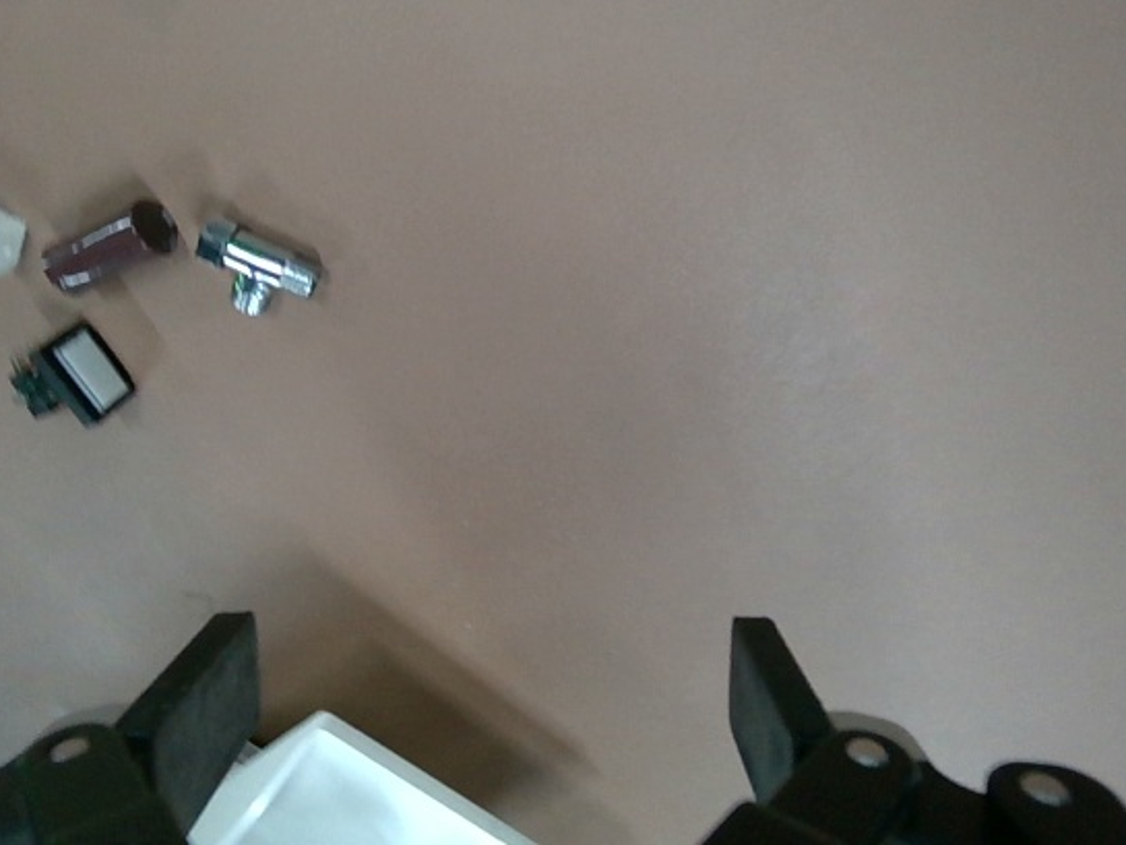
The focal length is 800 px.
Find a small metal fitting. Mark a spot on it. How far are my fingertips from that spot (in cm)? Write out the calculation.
Where the fingertips would meet: at (493, 660), depth ≈ 16.4 cm
Small metal fitting: at (269, 267), depth ≈ 39.5 cm
Forward = object depth - fingertip depth = 39.5 - 16.4 = 23.1 cm
Right of the fingertips ≈ -12.5 cm
Down from the fingertips ≈ -10.7 cm
Distance = √(forward² + right² + down²) = √(23.1² + (-12.5)² + (-10.7)²) = 28.4 cm
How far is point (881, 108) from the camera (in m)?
0.346
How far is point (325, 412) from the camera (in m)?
0.453
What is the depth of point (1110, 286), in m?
0.370
